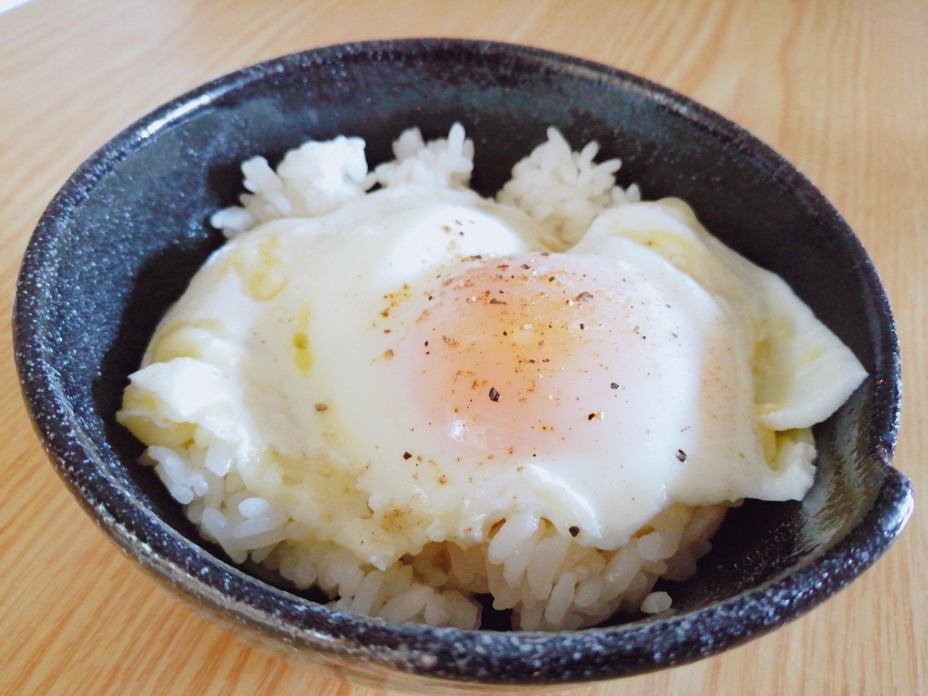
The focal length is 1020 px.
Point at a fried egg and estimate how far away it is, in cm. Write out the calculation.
Position in the image: (487, 374)
Endpoints: (136, 374), (860, 379)
Size in pixels = √((860 - 136)² + (379 - 374)²) = 724 px
True size ≈ 11.8 cm
Depth = focal length · true size / size in pixels = 1020 · 11.8 / 724 = 16.6 cm
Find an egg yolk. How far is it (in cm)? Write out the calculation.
Position in the image: (534, 353)
Endpoints: (406, 384), (671, 320)
Size in pixels = √((671 - 406)² + (384 - 320)²) = 273 px
True size ≈ 4.4 cm
Depth = focal length · true size / size in pixels = 1020 · 4.4 / 273 = 16.4 cm
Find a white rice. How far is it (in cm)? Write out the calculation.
Position in the image: (513, 541)
Endpoints: (355, 137), (513, 624)
Size in pixels = √((513 - 355)² + (624 - 137)²) = 512 px
True size ≈ 8.0 cm
Depth = focal length · true size / size in pixels = 1020 · 8.0 / 512 = 15.9 cm
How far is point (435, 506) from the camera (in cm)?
15.5
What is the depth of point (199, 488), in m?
0.160
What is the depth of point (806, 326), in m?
0.176
